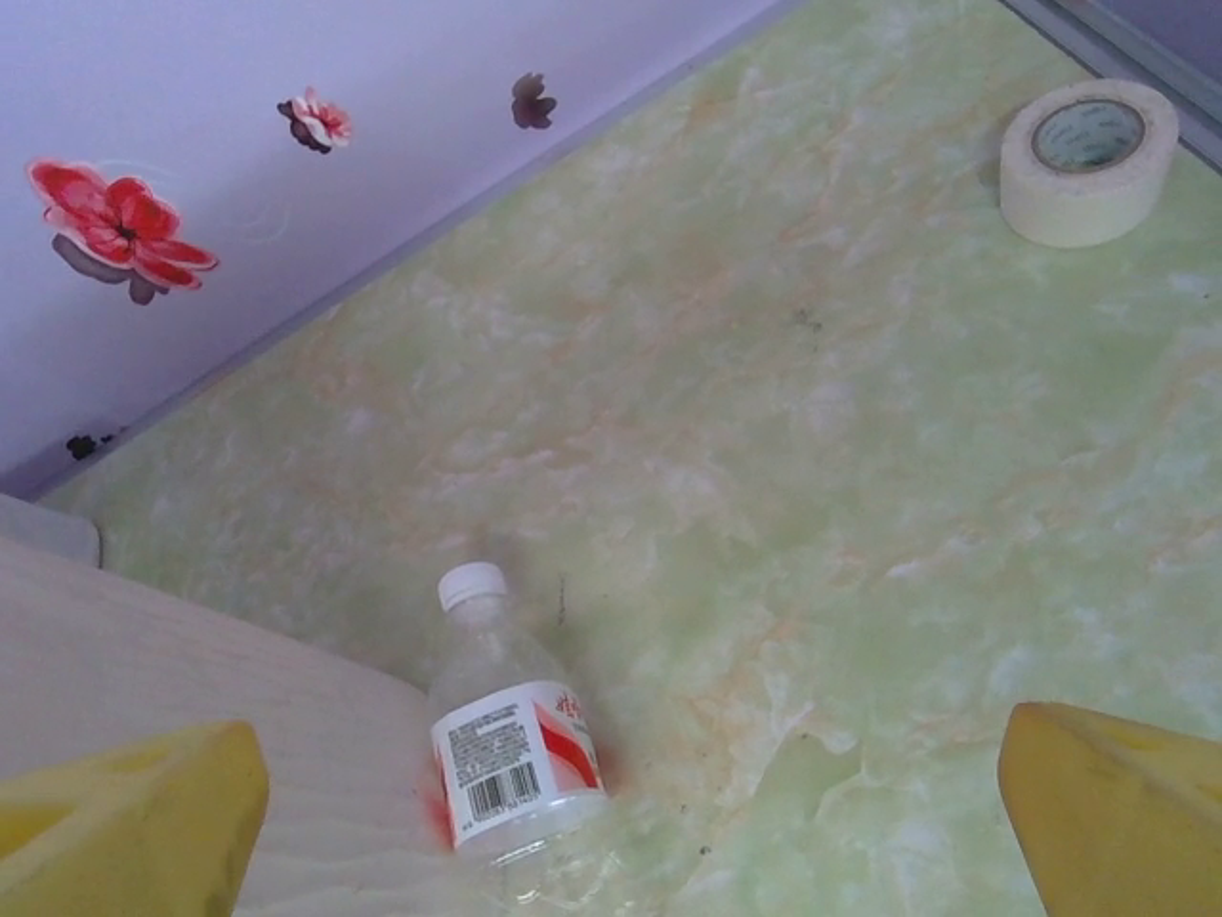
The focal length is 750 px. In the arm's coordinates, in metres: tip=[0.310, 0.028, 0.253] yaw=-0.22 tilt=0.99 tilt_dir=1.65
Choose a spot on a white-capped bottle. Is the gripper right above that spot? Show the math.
White-capped bottle: at (510, 736)
Going straight down, the gripper lands at: (887, 817)
Gap right in the picture ≈ -0.131 m
Gap up in the picture ≈ 0.032 m
Picture right, in the arm's axes = (cos(yaw), sin(yaw)) = (cos(-0.22), sin(-0.22)) = (0.976, -0.218)
Picture up, in the arm's axes = (-sin(yaw), cos(yaw)) = (0.218, 0.976)
Move = gap right * picture right + gap up * picture up = -0.131 * (0.976, -0.218) + 0.032 * (0.218, 0.976) = (-0.121, 0.060) m
Target = tip + move = (0.310, 0.028) + (-0.121, 0.060) = (0.189, 0.088) m
Distance to move = sqrt((-0.121)^2 + 0.060^2) = 0.135 m
Lined up (within 0.02 m)? 0.135 >= 0.02, so no
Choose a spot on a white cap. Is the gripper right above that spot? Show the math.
White cap: at (468, 581)
Going straight down, the gripper lands at: (887, 817)
Gap right in the picture ≈ -0.166 m
Gap up in the picture ≈ 0.106 m
Picture right, in the arm's axes = (cos(yaw), sin(yaw)) = (cos(-0.22), sin(-0.22)) = (0.976, -0.218)
Picture up, in the arm's axes = (-sin(yaw), cos(yaw)) = (0.218, 0.976)
Move = gap right * picture right + gap up * picture up = -0.166 * (0.976, -0.218) + 0.106 * (0.218, 0.976) = (-0.139, 0.140) m
Target = tip + move = (0.310, 0.028) + (-0.139, 0.140) = (0.171, 0.168) m
Distance to move = sqrt((-0.139)^2 + 0.140^2) = 0.197 m
Lined up (within 0.02 m)? 0.197 >= 0.02, so no
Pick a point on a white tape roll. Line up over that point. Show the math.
White tape roll: at (1089, 151)
Going straight down, the gripper lands at: (887, 817)
Gap right in the picture ≈ 0.143 m
Gap up in the picture ≈ 0.271 m
Picture right, in the arm's axes = (cos(yaw), sin(yaw)) = (cos(-0.22), sin(-0.22)) = (0.976, -0.218)
Picture up, in the arm's axes = (-sin(yaw), cos(yaw)) = (0.218, 0.976)
Move = gap right * picture right + gap up * picture up = 0.143 * (0.976, -0.218) + 0.271 * (0.218, 0.976) = (0.199, 0.233) m
Target = tip + move = (0.310, 0.028) + (0.199, 0.233) = (0.509, 0.261) m
Distance to move = sqrt(0.199^2 + 0.233^2) = 0.306 m
Lined up already (within 0.02 m)? 0.306 >= 0.02, so no
